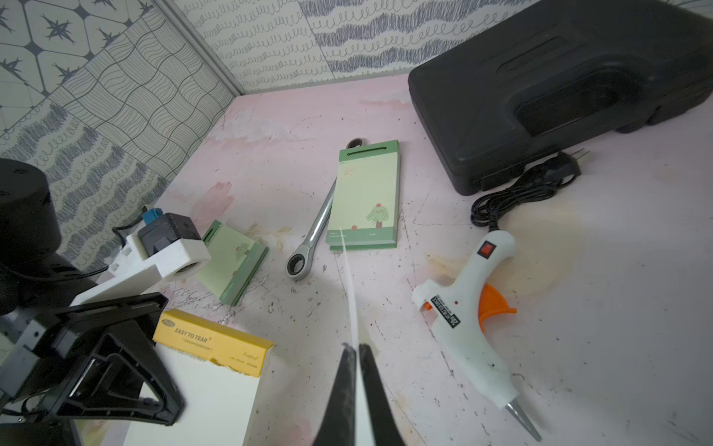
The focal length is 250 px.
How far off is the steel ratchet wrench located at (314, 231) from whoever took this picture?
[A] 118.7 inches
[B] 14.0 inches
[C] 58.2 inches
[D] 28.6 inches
B
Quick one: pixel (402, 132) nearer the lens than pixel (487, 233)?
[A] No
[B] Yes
A
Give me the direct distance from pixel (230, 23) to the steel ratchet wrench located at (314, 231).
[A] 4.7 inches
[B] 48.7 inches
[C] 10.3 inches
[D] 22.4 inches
D
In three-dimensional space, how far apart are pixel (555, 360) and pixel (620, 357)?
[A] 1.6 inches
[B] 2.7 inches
A
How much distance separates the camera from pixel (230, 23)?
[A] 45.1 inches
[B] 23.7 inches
B
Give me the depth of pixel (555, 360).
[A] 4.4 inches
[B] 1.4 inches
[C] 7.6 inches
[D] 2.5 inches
C
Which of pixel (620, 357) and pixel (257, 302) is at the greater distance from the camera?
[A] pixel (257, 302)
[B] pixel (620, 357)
A
